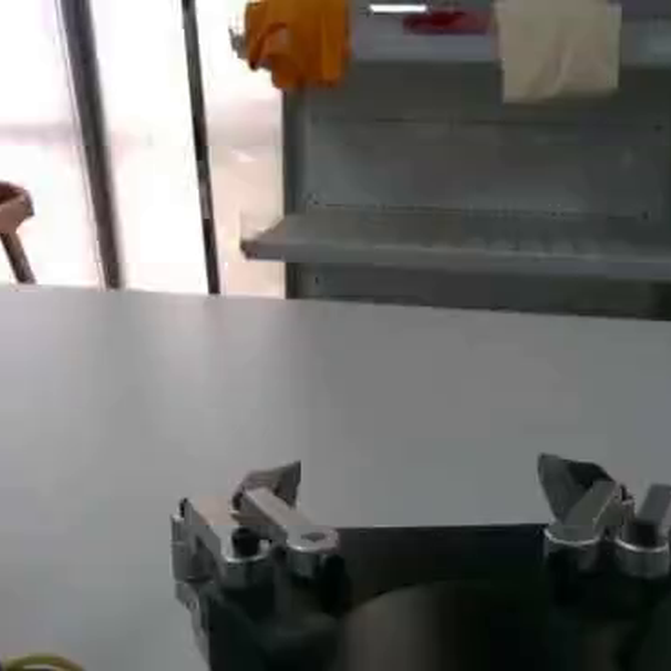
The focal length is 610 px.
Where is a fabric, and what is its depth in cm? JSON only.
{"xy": [558, 35], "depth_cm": 98.4}
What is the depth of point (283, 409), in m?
0.402
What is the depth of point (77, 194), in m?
1.874
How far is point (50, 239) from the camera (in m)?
1.945
